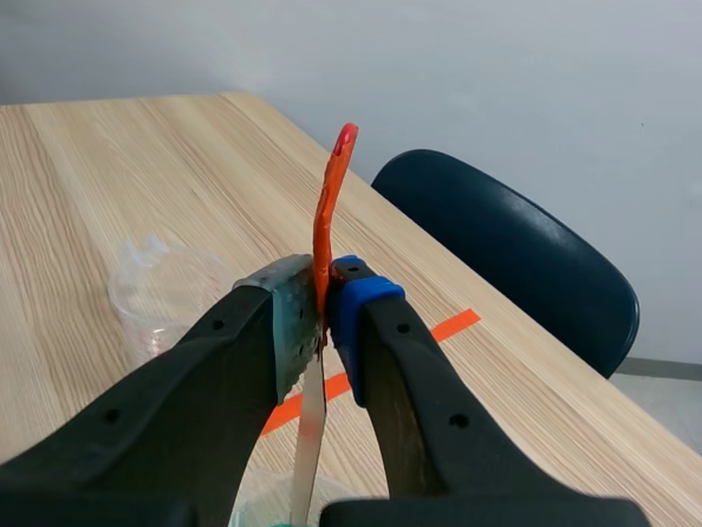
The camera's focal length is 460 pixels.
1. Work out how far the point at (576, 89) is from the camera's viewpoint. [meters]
0.920m.
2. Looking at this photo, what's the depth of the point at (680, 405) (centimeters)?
151.3cm.
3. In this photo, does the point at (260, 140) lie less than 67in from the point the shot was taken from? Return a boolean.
True
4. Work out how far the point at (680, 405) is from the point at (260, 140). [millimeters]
1621mm.
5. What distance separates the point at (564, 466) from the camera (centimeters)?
41.5cm.
